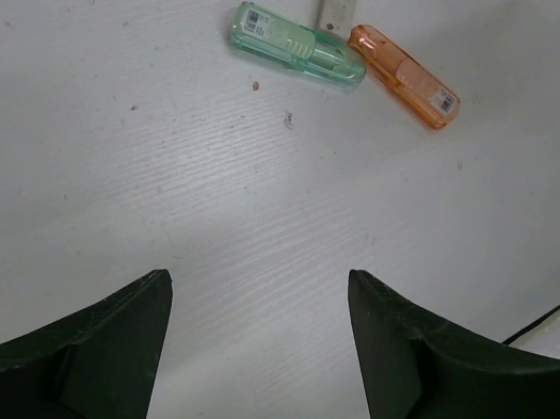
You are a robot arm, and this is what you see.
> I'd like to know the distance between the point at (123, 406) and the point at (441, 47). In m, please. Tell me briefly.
Roughly 0.292 metres in a straight line.
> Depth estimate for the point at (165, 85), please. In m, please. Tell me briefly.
0.232 metres, roughly.
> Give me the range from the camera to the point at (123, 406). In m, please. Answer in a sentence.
Its depth is about 0.100 metres.
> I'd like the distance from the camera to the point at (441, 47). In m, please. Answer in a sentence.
The camera is 0.293 metres from the point at (441, 47).
